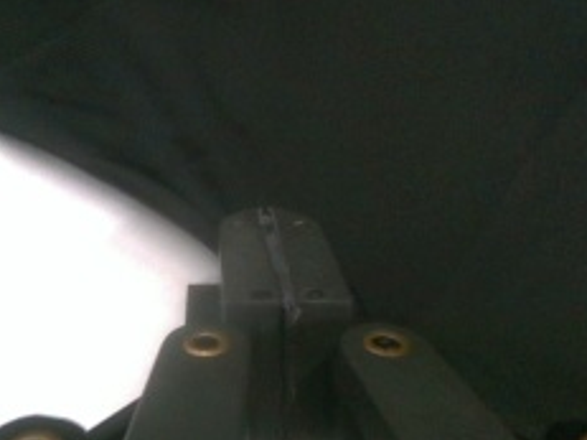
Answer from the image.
In this picture, how far from the camera is the cloth at (435, 80)?
(A) 0.03 metres (B) 0.17 metres (C) 0.09 metres (D) 0.05 metres
(B) 0.17 metres
In this picture, how far from the camera is point (120, 321)?
(A) 0.12 metres (B) 0.08 metres
(A) 0.12 metres
In this picture, how far from the camera is point (92, 143)?
(A) 0.22 metres (B) 0.12 metres
(B) 0.12 metres
